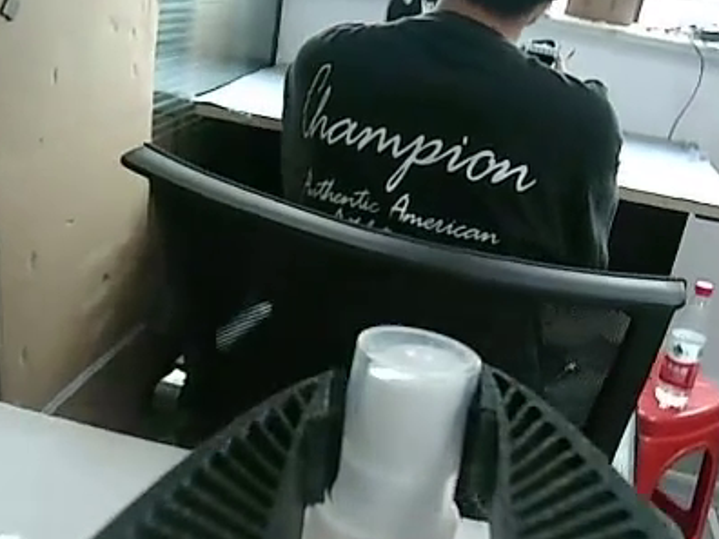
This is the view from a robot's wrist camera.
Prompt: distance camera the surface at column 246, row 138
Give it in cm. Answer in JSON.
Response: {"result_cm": 185.5}

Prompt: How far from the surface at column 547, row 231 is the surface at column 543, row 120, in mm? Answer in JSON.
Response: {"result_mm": 117}

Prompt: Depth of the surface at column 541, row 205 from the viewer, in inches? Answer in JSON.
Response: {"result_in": 33.4}

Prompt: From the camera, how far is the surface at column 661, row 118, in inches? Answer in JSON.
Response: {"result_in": 80.2}

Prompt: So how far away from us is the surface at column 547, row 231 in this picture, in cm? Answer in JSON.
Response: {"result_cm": 85.9}

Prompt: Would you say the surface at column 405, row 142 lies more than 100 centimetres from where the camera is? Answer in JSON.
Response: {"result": false}

